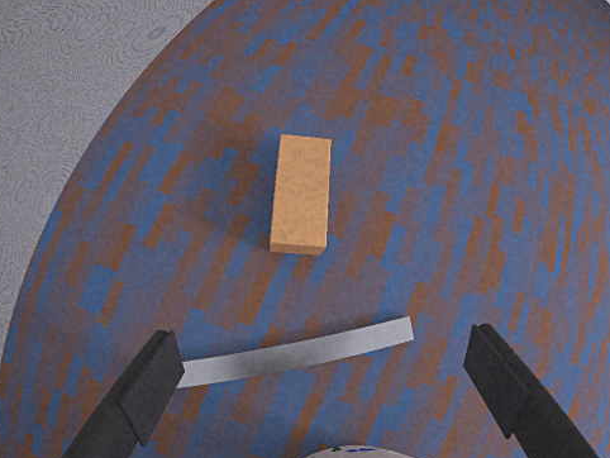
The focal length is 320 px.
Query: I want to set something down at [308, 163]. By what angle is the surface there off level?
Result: 0 deg
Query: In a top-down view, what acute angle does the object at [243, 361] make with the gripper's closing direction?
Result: 10 deg
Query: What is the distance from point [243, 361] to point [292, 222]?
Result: 3.9 in
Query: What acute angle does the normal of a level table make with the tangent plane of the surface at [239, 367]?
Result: 90 deg
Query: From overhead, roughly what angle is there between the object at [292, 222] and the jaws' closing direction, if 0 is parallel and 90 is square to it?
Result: 86 deg
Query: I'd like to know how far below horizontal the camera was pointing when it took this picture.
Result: 74 deg
